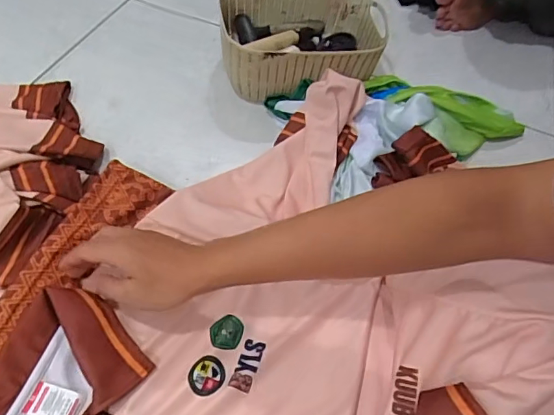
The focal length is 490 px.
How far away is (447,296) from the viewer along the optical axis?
48.0 cm

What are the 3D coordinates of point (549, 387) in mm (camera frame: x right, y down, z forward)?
(221, 145, 417)

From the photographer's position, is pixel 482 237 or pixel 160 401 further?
pixel 160 401

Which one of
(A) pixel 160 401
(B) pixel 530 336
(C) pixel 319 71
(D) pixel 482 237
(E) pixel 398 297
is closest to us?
(D) pixel 482 237

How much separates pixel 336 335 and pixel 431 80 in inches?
21.71

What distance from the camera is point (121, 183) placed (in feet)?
1.958

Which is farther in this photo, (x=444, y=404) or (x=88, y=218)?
(x=88, y=218)

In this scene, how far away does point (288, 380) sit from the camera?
0.511m

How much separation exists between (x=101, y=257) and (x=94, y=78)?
39.0cm

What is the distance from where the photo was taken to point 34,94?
0.694m

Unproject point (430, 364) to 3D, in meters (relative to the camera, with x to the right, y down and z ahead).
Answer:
(0.145, 0.148, 0.480)

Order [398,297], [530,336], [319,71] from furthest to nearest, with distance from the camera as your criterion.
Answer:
[319,71] > [398,297] > [530,336]

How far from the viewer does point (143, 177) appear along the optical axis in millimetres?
608

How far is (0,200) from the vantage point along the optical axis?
51.8cm

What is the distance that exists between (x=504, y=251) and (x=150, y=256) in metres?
0.303

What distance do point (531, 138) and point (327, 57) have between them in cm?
37.0

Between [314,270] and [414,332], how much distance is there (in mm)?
133

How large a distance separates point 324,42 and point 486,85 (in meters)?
0.315

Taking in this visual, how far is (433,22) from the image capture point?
3.123ft

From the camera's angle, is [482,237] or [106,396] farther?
[106,396]

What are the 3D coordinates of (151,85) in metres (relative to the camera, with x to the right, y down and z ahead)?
(-0.202, -0.195, 0.758)

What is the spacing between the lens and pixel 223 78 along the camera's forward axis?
784 millimetres

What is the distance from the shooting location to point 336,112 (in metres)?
0.647
